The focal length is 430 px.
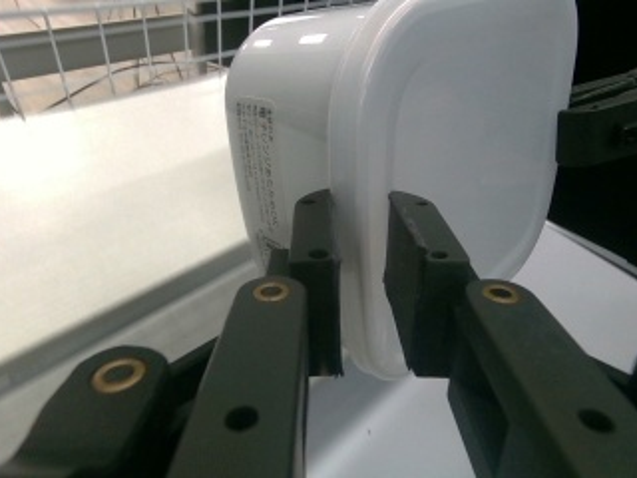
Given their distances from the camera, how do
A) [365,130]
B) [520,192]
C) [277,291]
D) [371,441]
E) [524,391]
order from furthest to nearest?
[371,441] → [520,192] → [365,130] → [277,291] → [524,391]

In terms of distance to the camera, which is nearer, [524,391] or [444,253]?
[524,391]

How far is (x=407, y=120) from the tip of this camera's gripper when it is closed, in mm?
50

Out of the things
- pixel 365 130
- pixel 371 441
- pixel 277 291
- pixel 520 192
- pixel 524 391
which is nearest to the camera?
pixel 524 391

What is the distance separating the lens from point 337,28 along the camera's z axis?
133 mm

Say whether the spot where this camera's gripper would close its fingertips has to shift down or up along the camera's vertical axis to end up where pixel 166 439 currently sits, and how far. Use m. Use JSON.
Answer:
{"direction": "down", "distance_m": 0.025}

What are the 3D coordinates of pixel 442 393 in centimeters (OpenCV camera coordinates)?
(10.8, 13.3, 36.9)

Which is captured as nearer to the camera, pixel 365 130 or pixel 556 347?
pixel 556 347

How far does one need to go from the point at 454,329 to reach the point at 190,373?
48 mm

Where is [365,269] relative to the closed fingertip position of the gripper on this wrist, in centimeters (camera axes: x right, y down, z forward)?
(0.0, 0.7, 1.5)

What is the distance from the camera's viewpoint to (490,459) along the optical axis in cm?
6.7

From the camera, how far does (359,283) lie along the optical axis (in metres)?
0.129

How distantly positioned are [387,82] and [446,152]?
0.198 ft

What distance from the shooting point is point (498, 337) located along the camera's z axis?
0.064 m

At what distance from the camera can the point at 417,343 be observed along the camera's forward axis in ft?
0.284

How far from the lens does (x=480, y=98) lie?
157 mm

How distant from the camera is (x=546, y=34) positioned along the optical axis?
0.157m

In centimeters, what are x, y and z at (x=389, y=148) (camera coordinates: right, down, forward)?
(1.9, -2.5, 11.7)

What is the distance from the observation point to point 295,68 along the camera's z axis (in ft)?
0.462

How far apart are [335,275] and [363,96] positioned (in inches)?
1.88

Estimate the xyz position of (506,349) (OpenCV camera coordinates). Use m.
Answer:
(0.027, 0.016, 0.061)

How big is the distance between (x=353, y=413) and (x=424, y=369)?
28.1 centimetres

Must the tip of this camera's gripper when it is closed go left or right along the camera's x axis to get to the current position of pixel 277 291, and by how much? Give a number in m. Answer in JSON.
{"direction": "left", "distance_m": 0.021}

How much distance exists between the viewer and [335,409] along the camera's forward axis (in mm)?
347

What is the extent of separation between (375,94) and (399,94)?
1.1cm

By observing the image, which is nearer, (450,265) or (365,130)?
(450,265)

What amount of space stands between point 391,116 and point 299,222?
0.040m
